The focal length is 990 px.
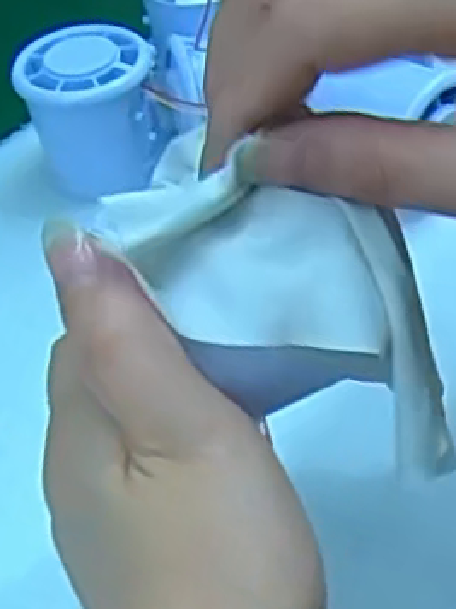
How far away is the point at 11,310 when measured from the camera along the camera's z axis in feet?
1.296

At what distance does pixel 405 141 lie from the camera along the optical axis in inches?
7.42

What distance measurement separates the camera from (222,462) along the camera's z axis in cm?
18.6

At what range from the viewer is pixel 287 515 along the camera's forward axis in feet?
0.613

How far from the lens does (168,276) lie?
0.664 feet

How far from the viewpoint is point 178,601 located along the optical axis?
18.2 centimetres

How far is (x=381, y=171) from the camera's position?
0.619 feet

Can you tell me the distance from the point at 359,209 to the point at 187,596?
3.18 inches

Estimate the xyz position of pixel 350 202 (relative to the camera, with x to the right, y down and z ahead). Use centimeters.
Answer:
(2.5, -2.1, 19.8)

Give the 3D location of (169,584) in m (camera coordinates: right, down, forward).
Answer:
(-0.010, 0.050, 0.183)

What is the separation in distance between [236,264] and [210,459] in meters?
0.039

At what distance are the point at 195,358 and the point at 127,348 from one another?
1.6 centimetres

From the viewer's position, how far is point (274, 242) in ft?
0.648

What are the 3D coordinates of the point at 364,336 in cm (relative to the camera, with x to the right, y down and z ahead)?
(2.7, 0.6, 19.6)

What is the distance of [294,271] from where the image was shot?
197mm

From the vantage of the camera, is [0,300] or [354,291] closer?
[354,291]
